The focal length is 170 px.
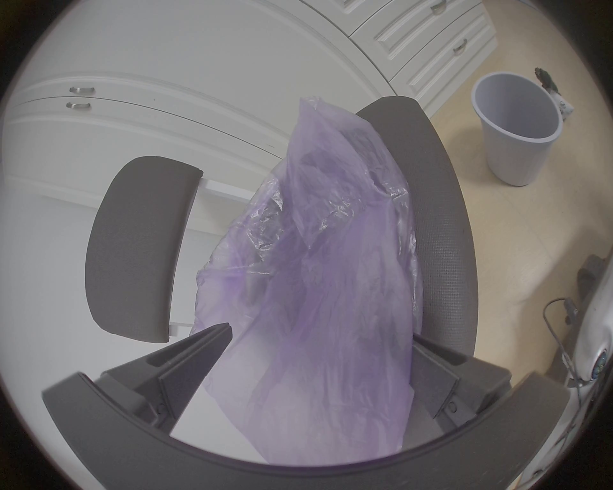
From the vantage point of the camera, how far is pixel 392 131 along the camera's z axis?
13.9 centimetres

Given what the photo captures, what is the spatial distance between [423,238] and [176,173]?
17.17 inches

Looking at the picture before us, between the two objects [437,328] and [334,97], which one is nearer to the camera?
[437,328]

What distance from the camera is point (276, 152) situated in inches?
18.07

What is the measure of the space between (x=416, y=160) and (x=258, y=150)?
1.467 ft

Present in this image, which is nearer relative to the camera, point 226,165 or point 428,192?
point 428,192

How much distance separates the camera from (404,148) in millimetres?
127

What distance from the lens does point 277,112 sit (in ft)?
1.195

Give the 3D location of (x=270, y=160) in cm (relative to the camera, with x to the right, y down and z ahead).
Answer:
(-11.1, -26.3, 47.3)

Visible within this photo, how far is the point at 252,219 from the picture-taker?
24.6cm

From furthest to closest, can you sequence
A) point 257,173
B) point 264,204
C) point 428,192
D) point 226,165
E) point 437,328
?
point 257,173 → point 226,165 → point 264,204 → point 428,192 → point 437,328

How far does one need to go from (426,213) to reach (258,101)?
1.508ft

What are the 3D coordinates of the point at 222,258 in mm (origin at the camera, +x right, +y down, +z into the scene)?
(-124, 19, 228)

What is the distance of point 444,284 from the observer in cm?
8.9

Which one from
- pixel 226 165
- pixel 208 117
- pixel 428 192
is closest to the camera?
pixel 428 192

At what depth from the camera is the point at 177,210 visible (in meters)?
0.282

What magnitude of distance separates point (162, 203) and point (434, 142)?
43.7cm

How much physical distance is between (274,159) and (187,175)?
0.262 metres

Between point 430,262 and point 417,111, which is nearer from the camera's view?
point 430,262

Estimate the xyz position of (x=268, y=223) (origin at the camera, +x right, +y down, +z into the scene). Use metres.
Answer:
(-0.056, -0.032, 0.239)

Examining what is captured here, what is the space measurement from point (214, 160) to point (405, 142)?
488mm

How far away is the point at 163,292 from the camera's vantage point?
0.244m

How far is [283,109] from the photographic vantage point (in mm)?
361
